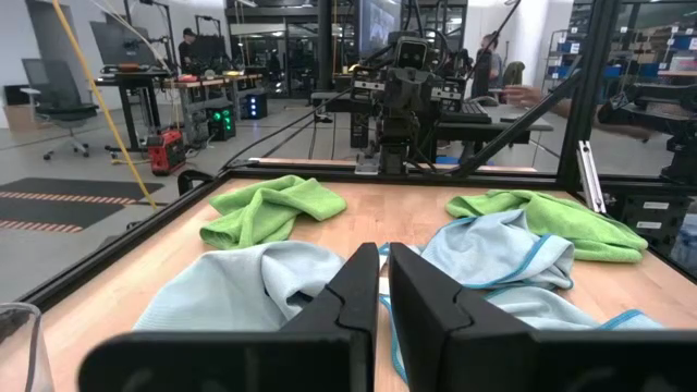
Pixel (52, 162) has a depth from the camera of 151.1 inches.
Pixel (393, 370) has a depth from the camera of 11.8 inches.
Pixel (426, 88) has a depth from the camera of 21.9 inches.
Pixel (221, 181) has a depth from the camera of 29.6 inches.
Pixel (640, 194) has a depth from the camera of 28.8 inches.
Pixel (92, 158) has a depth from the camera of 156.9 inches.
